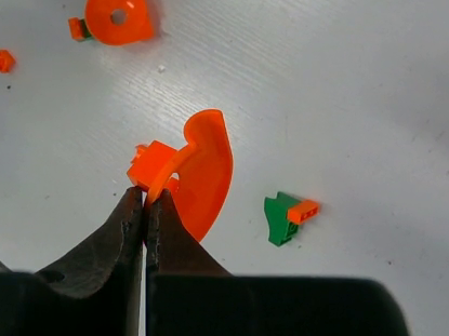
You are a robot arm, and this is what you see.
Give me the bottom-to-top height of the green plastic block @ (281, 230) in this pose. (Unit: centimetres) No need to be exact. 2 cm.
